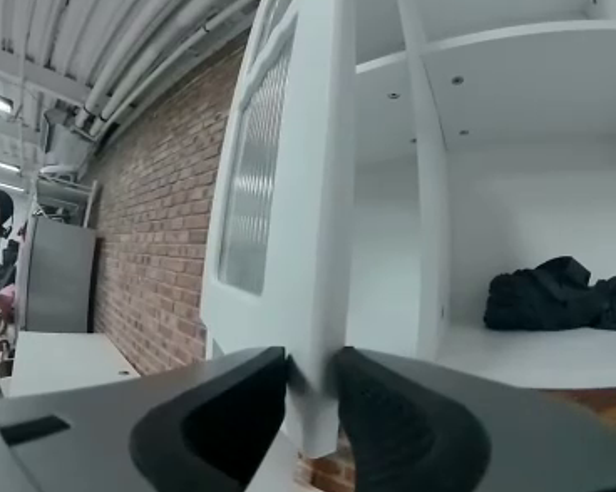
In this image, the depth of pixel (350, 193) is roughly 4.5in.
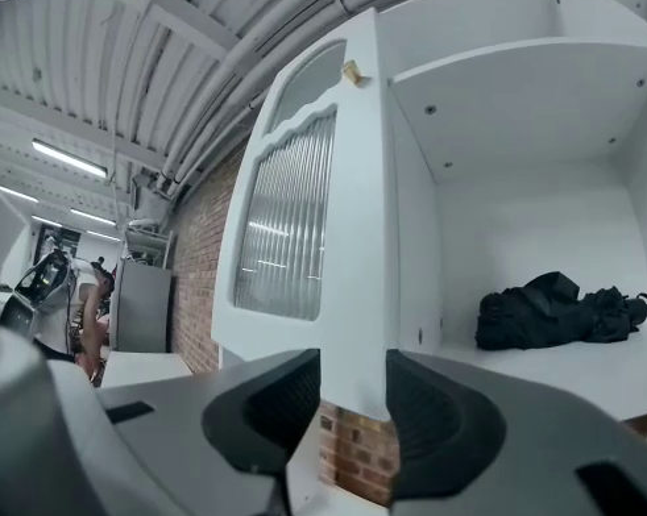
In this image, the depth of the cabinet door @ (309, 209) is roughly 8.0in.
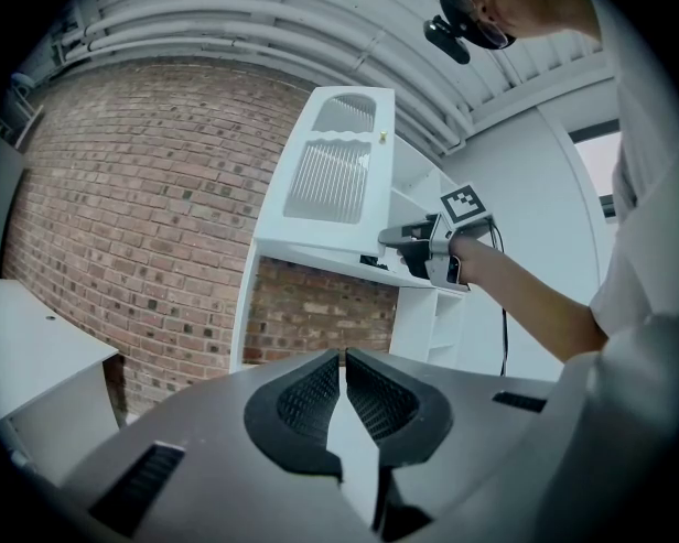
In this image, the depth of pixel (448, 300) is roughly 32.9in.
